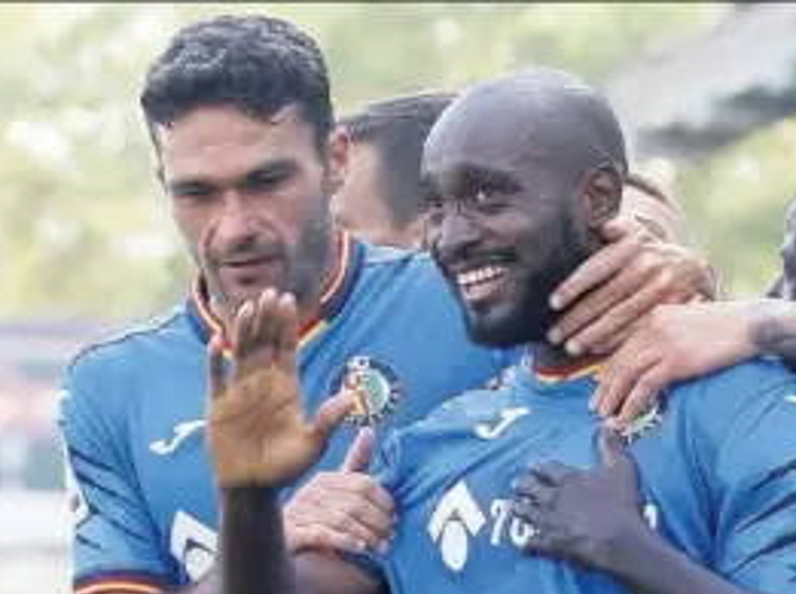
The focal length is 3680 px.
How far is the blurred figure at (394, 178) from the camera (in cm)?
647.3
